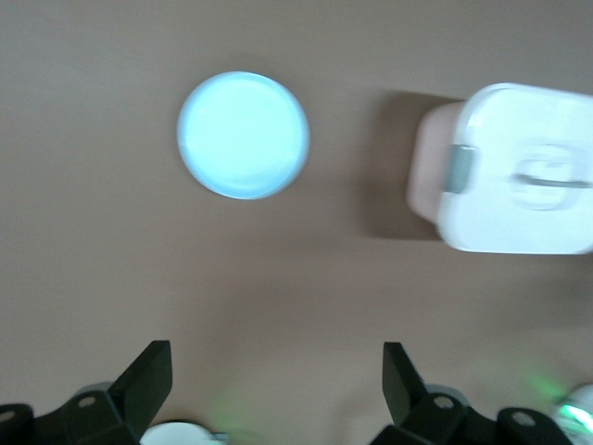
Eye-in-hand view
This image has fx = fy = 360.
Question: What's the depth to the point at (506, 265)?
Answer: 75.5 centimetres

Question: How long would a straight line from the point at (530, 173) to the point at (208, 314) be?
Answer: 55.2 centimetres

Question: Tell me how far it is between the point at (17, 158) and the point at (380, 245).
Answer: 57.9 centimetres

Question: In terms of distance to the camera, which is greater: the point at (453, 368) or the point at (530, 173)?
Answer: the point at (453, 368)

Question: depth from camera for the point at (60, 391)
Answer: 59.1 centimetres

